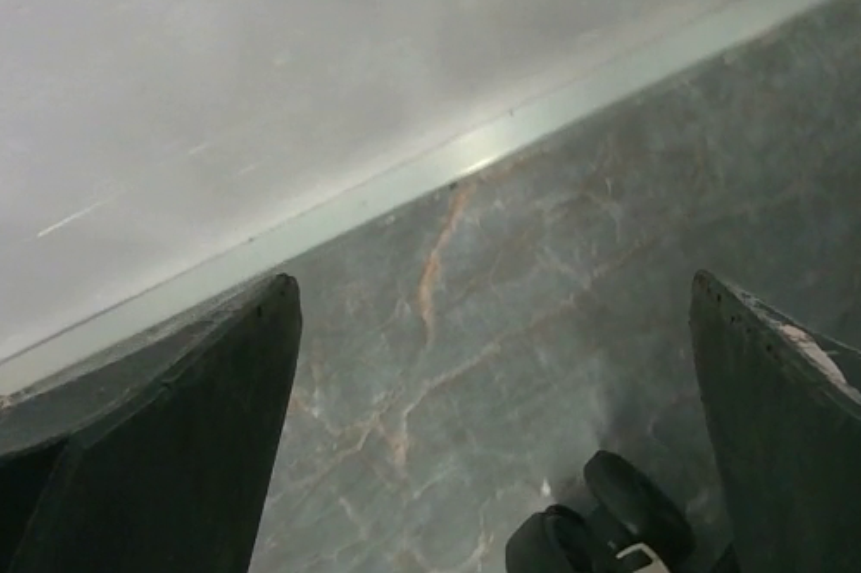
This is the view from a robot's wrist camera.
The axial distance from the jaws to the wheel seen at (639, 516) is 0.4 in.
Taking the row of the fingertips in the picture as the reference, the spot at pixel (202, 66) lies above it.
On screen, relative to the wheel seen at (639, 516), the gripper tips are higher.
